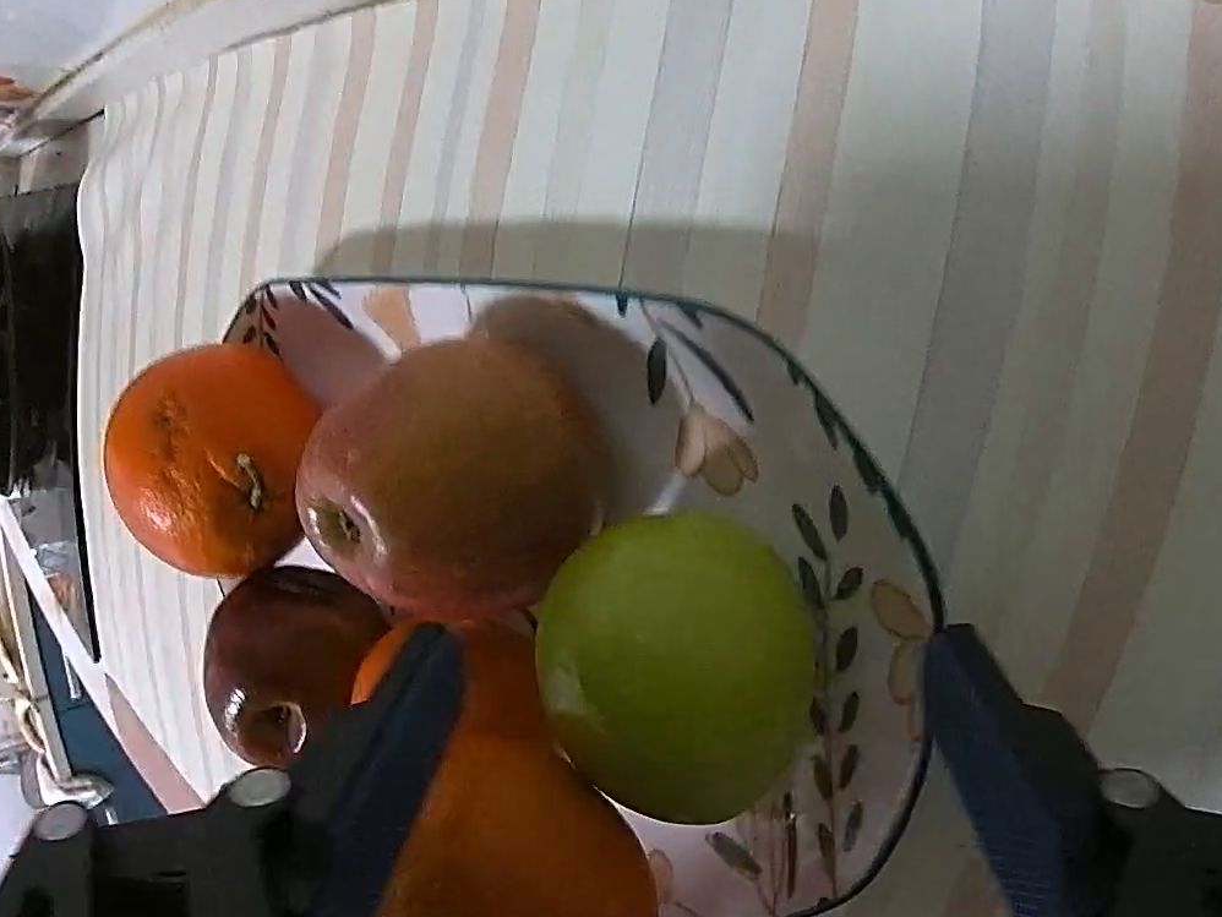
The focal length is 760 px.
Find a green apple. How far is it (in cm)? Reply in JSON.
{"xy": [678, 665], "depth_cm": 11.8}
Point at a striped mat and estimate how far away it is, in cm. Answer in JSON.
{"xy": [1125, 340], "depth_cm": 12.5}
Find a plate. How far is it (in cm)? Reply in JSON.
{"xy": [880, 487], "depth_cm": 12.2}
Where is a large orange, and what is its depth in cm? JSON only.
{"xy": [513, 879], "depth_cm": 11.2}
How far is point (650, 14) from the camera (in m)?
0.166
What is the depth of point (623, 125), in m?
0.174
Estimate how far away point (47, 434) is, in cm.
45.3
